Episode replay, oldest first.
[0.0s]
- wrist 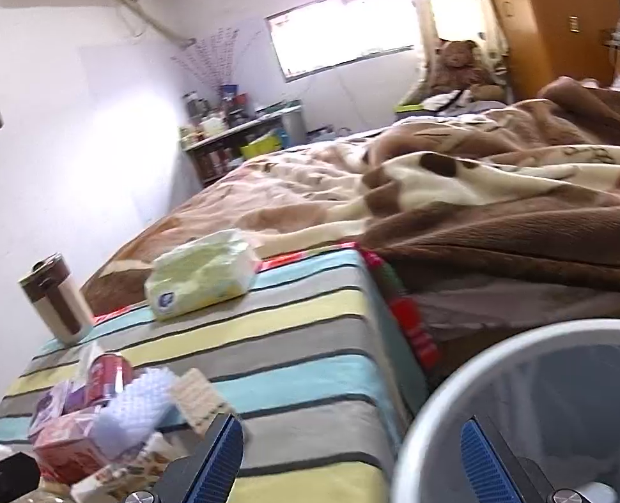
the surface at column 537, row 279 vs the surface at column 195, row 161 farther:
The surface at column 195, row 161.
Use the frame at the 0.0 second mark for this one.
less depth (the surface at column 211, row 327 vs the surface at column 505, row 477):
The surface at column 505, row 477.
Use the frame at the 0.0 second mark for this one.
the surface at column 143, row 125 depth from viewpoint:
84 inches.
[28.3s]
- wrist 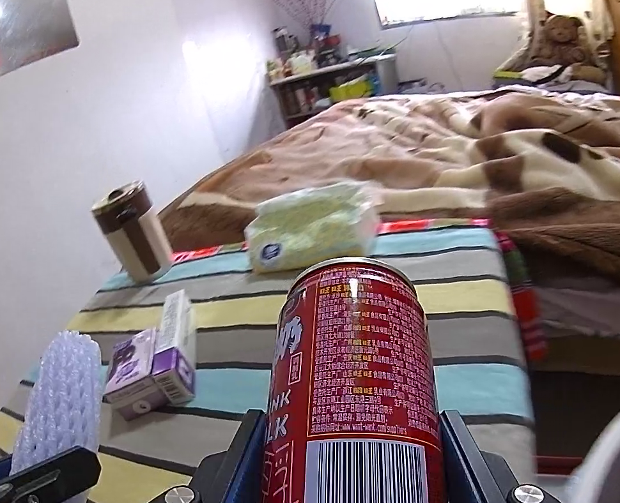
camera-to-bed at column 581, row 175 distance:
21 inches.
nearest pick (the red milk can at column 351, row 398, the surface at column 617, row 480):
The red milk can at column 351, row 398.
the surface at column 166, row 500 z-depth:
3 inches.
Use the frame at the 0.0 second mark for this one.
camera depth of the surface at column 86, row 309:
22 inches.
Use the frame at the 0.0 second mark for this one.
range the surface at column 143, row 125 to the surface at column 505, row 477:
97 inches.
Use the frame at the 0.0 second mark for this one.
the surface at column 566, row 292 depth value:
17 inches.
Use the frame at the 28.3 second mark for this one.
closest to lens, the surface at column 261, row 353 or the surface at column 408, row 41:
The surface at column 261, row 353.
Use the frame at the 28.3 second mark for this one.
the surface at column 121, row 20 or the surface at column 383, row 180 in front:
The surface at column 383, row 180.
